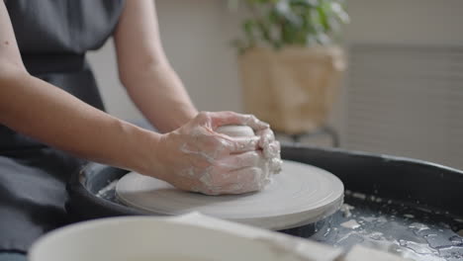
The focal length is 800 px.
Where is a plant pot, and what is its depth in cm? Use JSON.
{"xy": [292, 85], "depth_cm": 224.5}
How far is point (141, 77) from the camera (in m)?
1.318
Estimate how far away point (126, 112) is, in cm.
244.9
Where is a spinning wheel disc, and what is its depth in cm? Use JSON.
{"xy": [250, 208], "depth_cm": 95.0}
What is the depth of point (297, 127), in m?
2.284
